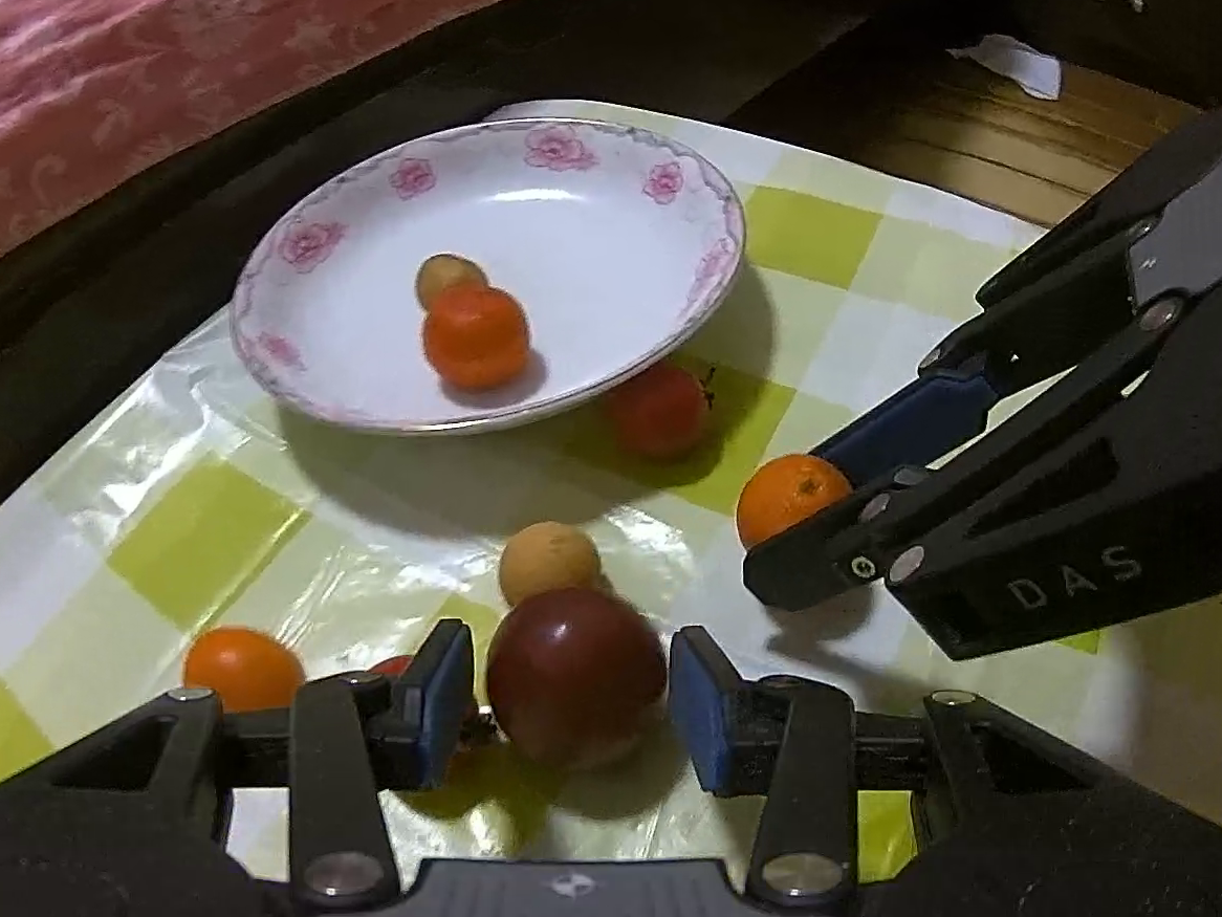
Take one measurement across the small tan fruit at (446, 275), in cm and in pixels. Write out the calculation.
Physical size ≈ 2.3 cm
Endpoints: (415, 291), (474, 263)
Size in pixels = √((474 − 415)² + (291 − 263)²) = 65 px
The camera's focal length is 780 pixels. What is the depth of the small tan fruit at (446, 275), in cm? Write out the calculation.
Depth = focal length × physical size ÷ size in pixels = 780 × 2.3 ÷ 65 = 27.6 cm
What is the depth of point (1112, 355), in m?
0.098
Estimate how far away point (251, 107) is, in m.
0.292
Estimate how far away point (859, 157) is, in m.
0.860
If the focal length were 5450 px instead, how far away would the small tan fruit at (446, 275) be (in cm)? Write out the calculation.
Depth = focal length × physical size ÷ size in pixels = 5450 × 2.3 ÷ 65 = 192.8 cm
